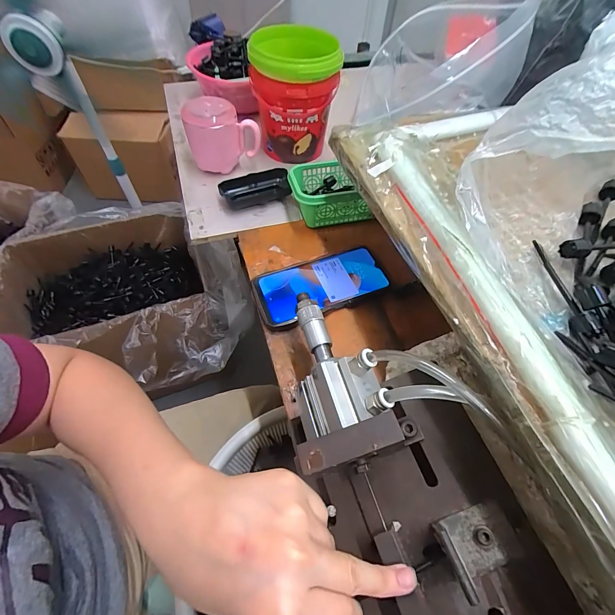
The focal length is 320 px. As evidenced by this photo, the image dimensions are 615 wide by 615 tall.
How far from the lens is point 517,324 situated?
201 mm

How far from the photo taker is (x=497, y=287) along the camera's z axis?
0.215 metres

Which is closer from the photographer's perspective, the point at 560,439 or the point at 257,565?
the point at 257,565

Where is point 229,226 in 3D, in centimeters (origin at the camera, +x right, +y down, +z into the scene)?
(-11.2, -11.6, 45.6)

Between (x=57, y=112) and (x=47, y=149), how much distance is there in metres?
0.329

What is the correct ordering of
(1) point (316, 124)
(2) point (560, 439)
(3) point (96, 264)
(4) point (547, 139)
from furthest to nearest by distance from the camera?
(3) point (96, 264) → (1) point (316, 124) → (4) point (547, 139) → (2) point (560, 439)

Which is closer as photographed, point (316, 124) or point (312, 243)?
point (312, 243)

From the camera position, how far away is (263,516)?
0.168m

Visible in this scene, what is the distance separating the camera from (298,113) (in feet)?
1.553

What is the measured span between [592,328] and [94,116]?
122.6 cm

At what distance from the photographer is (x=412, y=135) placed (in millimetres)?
328

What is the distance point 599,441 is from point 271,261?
0.355m

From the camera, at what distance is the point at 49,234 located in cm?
79.8

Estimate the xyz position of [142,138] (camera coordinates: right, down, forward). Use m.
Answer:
(-0.683, -0.699, 1.310)

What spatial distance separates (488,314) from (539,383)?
5.1cm

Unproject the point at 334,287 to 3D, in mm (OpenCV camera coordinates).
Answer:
(33, -25, 393)

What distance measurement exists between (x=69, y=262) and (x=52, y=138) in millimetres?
994

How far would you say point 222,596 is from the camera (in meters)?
0.152

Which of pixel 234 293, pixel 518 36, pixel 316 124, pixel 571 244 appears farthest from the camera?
pixel 234 293

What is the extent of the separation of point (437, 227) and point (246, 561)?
25.2 cm

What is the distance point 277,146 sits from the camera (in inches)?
20.88

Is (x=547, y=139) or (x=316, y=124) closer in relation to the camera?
(x=547, y=139)

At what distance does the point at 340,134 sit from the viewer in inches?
14.07
